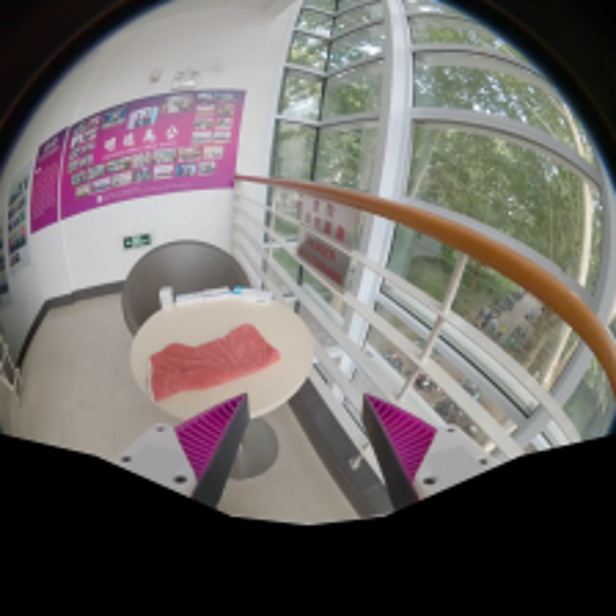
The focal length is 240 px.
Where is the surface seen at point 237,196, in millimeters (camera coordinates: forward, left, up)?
(2261, 738, 1157)

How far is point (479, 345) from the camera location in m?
0.40

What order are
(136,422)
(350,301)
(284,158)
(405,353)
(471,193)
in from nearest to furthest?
(405,353) → (350,301) → (136,422) → (471,193) → (284,158)

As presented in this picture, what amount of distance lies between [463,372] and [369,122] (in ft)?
7.50

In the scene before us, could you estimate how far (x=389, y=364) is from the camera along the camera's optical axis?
2.21m

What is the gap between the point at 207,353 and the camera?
611 mm

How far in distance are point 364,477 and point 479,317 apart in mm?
1181

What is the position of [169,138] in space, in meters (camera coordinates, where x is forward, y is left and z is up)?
(1.614, 1.385, 1.673)

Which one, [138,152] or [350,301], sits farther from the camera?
[138,152]

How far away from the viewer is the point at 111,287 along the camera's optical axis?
6.786 ft

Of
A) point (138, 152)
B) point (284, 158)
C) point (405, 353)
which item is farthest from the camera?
point (284, 158)

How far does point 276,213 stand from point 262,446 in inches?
51.63

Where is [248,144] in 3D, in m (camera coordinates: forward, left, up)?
(2.061, 0.629, 1.721)

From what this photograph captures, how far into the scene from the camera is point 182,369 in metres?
0.54

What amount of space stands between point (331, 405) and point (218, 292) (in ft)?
2.38

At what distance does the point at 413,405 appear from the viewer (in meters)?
1.57

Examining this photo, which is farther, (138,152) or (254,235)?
(254,235)

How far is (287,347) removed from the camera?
71.7cm

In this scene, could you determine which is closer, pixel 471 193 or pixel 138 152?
pixel 471 193

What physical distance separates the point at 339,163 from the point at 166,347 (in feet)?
8.12

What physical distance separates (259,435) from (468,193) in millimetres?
1944

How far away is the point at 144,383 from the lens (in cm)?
50.5

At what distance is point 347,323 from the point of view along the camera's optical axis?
6.962ft
